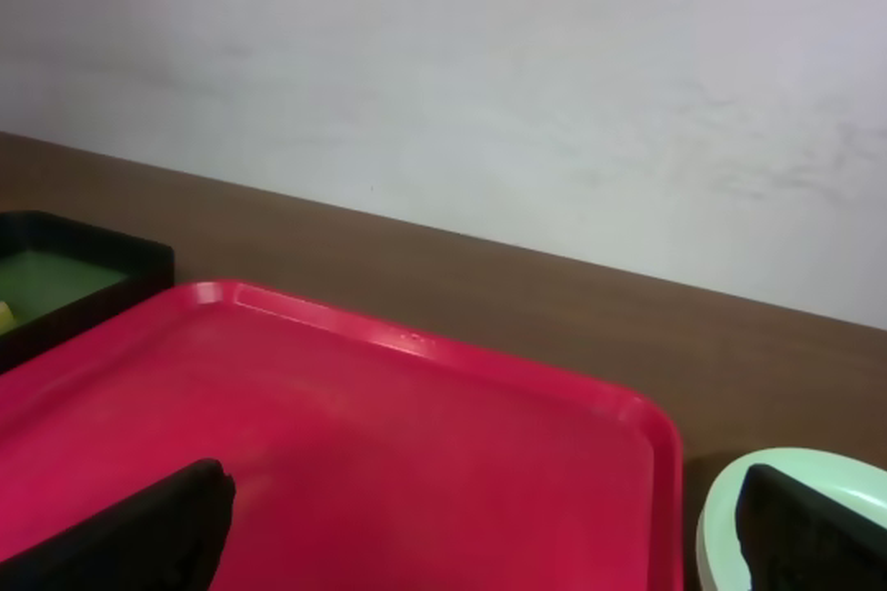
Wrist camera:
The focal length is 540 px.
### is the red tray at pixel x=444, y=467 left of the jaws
Yes.

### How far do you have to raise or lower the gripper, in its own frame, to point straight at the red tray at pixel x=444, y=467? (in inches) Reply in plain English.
For the arm to point straight at the red tray at pixel x=444, y=467, its up/down shift in the gripper's own frame is 6.2 in down.

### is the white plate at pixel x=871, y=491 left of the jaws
No.

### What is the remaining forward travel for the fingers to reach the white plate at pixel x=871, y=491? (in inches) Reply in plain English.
The forward offset of the white plate at pixel x=871, y=491 from the gripper's fingertips along the approach axis is 6.5 in.

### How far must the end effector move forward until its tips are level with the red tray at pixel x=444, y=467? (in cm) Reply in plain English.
In the gripper's forward direction, the gap from the tips to the red tray at pixel x=444, y=467 measures 17.7 cm.

